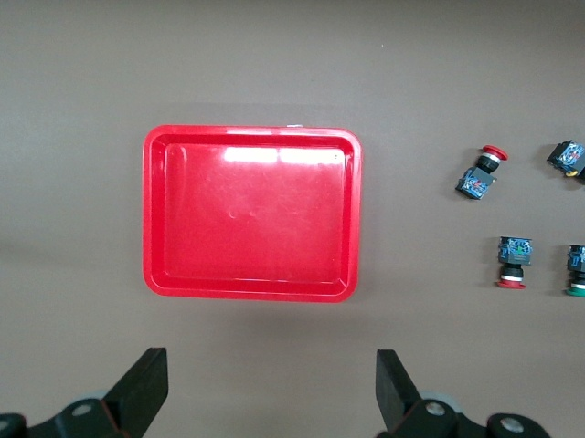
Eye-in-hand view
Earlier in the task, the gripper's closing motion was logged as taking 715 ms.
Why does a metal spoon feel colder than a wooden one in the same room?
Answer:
Metal conducts heat away from your hand faster than wood does.
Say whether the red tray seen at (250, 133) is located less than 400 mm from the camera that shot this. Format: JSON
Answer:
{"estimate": false}
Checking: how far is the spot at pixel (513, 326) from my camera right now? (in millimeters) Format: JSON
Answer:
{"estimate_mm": 561}
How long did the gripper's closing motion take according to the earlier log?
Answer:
715 ms
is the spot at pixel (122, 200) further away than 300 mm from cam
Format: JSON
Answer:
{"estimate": true}
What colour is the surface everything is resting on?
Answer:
Grey
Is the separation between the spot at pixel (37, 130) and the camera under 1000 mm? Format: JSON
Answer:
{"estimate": true}
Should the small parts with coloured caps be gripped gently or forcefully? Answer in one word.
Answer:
Gently
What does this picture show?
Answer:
An empty red tray lies on a plain grey surface, with four small push-button-like parts to its right and two dark gripper fingers at the bottom edge.
